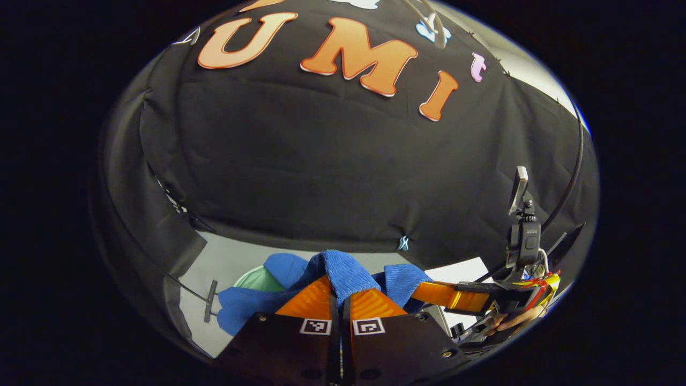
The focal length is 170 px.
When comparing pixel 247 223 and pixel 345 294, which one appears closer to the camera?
pixel 345 294

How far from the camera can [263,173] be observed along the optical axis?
0.544m

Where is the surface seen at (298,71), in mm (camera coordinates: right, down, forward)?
(-123, -401, 356)

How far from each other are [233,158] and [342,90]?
0.433 m

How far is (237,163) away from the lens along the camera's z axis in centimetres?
49.9

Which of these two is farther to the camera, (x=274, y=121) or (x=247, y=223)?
(x=247, y=223)

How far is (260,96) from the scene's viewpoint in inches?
15.07

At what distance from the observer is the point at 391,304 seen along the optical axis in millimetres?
91

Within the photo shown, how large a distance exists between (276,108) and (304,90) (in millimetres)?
101

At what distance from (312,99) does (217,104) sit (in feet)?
1.010

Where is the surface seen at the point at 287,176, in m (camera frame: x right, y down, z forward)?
(-0.189, -0.074, 0.573)

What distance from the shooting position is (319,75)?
1.250 feet

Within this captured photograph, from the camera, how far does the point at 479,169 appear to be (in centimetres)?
73.3

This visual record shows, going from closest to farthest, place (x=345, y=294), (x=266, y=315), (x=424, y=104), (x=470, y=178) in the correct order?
(x=266, y=315) < (x=345, y=294) < (x=424, y=104) < (x=470, y=178)

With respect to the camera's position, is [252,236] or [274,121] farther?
[252,236]

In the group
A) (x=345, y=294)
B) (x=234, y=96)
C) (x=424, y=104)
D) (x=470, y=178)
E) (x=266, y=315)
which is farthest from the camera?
(x=470, y=178)

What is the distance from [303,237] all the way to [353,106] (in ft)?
2.151

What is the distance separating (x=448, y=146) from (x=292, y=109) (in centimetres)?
65.4

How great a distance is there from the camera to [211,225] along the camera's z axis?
62.4 cm

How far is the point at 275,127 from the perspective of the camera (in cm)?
46.5

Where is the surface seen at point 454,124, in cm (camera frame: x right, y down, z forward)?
(50.1, -35.6, 57.7)

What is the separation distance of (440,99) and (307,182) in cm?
65.3

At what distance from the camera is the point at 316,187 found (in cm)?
62.3
